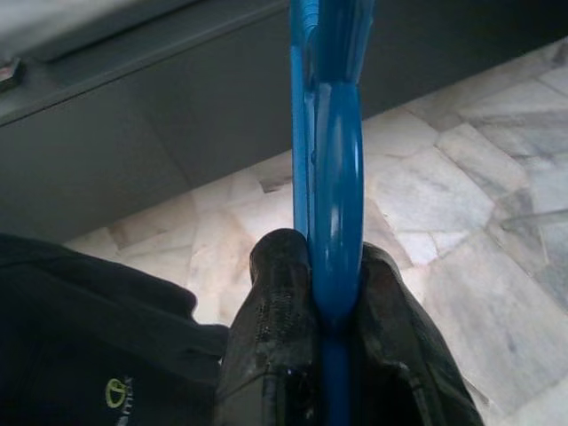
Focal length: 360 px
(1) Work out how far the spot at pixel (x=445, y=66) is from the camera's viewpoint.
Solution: 85.3cm
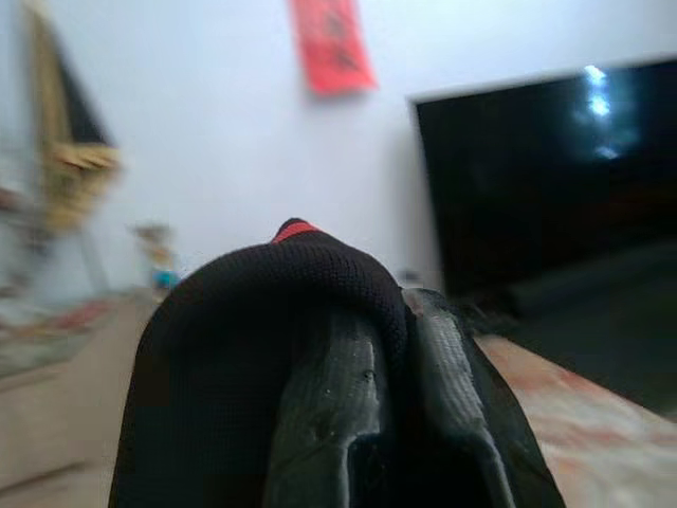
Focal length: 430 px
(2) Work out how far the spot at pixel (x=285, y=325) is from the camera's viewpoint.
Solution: 8.1cm
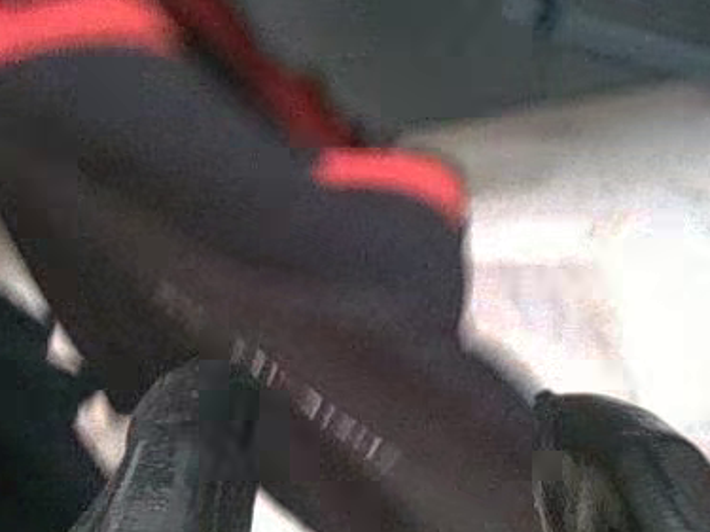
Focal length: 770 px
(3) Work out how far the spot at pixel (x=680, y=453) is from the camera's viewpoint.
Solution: 7.6cm
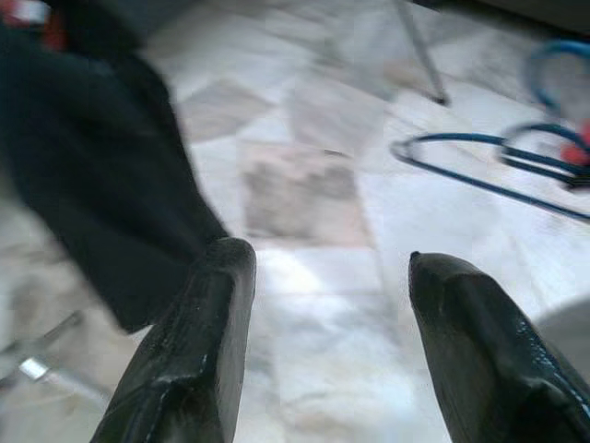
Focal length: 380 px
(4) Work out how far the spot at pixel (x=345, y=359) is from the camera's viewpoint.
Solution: 79.7cm
